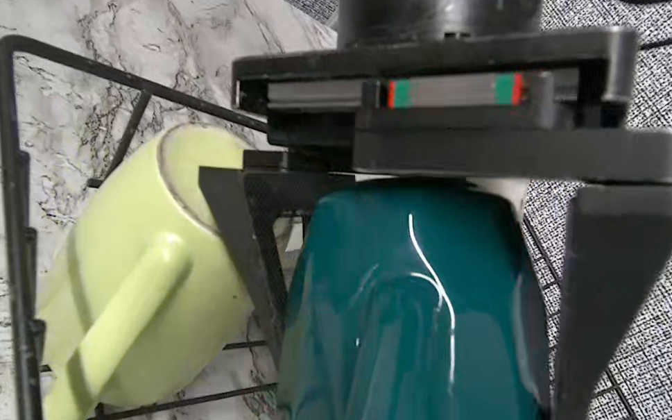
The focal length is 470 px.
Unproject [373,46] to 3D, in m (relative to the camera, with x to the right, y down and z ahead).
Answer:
(0.009, -0.034, 0.107)

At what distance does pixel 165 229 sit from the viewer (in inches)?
6.34

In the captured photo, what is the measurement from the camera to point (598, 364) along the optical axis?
0.292 ft

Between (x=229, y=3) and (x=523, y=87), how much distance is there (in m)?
0.582

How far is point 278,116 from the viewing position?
0.127 meters

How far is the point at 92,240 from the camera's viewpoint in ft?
0.586

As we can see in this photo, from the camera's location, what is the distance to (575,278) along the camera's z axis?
85mm

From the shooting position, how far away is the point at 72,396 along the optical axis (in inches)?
6.10

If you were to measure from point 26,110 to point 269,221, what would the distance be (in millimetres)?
252

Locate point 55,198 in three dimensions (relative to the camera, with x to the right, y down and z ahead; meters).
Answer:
(-0.166, -0.005, 0.288)

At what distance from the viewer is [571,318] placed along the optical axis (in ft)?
0.287

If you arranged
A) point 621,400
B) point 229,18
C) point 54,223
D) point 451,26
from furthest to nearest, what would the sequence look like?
1. point 229,18
2. point 621,400
3. point 54,223
4. point 451,26

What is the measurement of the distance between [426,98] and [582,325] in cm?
5.3

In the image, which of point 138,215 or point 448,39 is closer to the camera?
point 448,39

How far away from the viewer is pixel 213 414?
0.877 feet

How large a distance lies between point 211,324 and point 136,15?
0.370 m

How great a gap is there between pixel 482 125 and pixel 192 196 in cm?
11.0

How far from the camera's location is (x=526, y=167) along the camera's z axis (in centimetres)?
8.7

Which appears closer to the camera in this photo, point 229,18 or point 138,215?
point 138,215

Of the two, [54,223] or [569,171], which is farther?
[54,223]

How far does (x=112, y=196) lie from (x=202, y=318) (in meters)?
0.054

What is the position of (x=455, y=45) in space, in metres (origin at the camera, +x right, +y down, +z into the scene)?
(0.025, -0.031, 0.097)

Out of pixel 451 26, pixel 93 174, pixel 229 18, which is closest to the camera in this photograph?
pixel 451 26
